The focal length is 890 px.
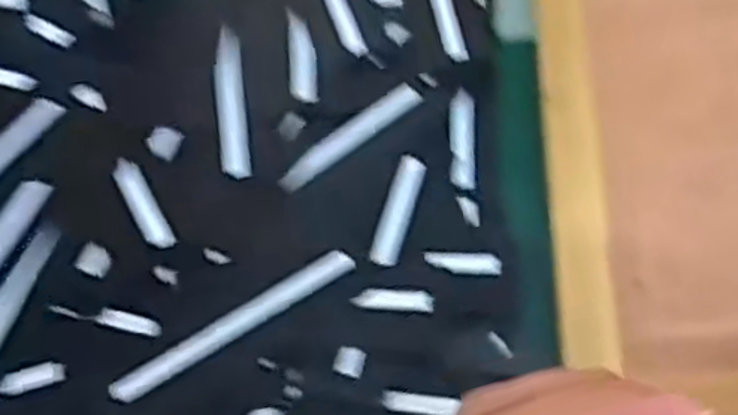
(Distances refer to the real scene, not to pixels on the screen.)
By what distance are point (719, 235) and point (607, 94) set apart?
6.6 centimetres

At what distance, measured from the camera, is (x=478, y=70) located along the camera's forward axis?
34.3 centimetres

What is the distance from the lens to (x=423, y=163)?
324 mm

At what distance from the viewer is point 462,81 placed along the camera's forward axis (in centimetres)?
34.0

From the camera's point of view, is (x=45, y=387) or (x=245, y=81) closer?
(x=45, y=387)

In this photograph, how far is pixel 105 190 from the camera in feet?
1.07

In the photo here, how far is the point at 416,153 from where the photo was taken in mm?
325

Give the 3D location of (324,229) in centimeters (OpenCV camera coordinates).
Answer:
(-1.4, 0.7, 31.5)

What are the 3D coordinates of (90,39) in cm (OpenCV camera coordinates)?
(-10.6, -6.6, 36.4)

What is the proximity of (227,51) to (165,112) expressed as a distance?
0.108 feet

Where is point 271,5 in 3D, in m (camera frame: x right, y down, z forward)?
(-0.038, -0.080, 0.360)

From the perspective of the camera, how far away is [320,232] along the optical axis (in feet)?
1.03

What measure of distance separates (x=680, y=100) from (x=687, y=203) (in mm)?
44

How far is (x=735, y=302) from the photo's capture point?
299 millimetres

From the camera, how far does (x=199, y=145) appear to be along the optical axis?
334 millimetres

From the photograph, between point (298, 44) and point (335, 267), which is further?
point (298, 44)

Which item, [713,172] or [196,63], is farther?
[196,63]

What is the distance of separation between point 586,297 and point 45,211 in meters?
0.19

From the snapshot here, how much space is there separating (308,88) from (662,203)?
13.8 centimetres

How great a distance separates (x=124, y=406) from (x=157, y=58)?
13.2 cm

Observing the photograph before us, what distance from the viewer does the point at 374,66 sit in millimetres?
344
